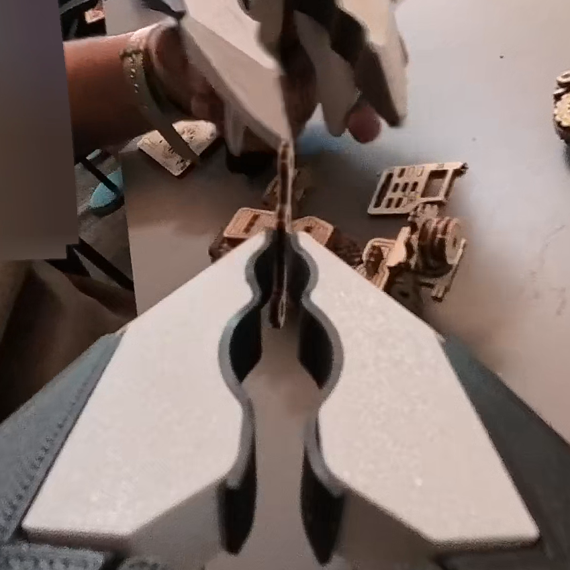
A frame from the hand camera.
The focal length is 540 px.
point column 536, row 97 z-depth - 9.3 inches
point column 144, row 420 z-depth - 3.1 inches
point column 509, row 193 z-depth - 8.3 inches
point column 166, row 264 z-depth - 12.0 inches
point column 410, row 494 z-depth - 2.7 inches
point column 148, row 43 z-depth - 11.6 inches
